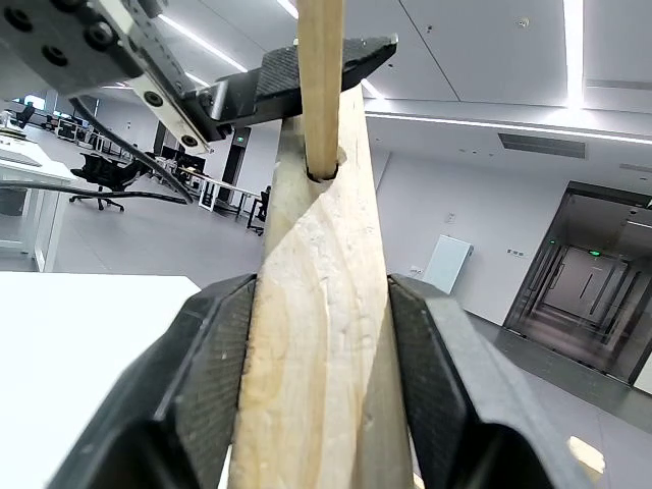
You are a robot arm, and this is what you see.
how far away is point <367, 71> from point <324, 408>
In cm, please.
11.7 centimeters
how far is it point <294, 408> to point <282, 187>
In cm, please.
7.1 centimeters
Farther one, point <209, 361> or point <346, 317>?
point <346, 317>
I want to know how far point <346, 317> is from point <19, 76>. In cm, please.
13.0 centimeters
